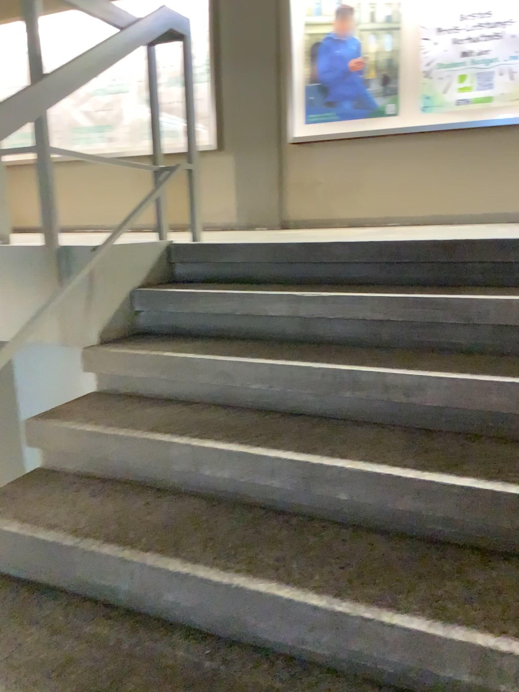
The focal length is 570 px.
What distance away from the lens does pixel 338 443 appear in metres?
1.48

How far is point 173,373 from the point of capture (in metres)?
1.82

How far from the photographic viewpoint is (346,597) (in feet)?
3.69

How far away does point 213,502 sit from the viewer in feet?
5.00

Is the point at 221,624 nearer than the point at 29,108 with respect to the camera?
Yes

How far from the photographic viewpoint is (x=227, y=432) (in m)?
1.60

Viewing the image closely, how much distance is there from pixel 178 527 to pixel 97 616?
27 centimetres

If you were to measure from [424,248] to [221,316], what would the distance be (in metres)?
0.80

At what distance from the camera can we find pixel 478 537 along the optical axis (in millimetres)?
1298

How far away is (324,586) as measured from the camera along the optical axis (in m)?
1.16

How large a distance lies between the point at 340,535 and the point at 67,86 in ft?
4.92

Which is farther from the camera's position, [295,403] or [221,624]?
[295,403]

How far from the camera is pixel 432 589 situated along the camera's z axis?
45.1 inches

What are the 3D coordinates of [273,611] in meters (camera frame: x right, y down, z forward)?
(0.03, 0.55, 1.15)

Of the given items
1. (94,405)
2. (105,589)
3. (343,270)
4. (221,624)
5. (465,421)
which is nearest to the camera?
(221,624)

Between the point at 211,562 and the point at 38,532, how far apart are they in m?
0.45

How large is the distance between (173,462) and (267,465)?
288 millimetres

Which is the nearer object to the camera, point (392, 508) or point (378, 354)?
point (392, 508)

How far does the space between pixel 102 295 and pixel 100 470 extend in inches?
24.9

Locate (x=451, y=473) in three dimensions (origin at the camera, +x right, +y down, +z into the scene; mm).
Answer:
(433, 302, 1288)

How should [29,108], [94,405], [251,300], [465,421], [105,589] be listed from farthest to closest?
[251,300] → [94,405] → [29,108] → [465,421] → [105,589]

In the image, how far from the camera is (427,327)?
1.76 metres

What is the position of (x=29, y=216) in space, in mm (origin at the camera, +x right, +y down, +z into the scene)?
(-985, -526, 2475)
